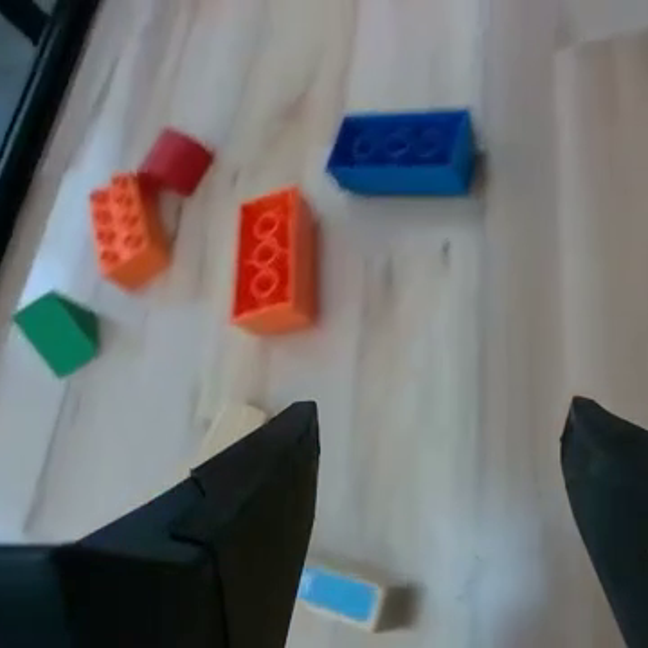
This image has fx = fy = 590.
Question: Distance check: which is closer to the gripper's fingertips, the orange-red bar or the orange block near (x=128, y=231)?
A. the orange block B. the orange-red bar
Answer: B. the orange-red bar

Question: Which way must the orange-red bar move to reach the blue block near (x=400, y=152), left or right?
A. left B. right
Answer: B. right

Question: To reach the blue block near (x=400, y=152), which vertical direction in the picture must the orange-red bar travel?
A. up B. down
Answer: A. up

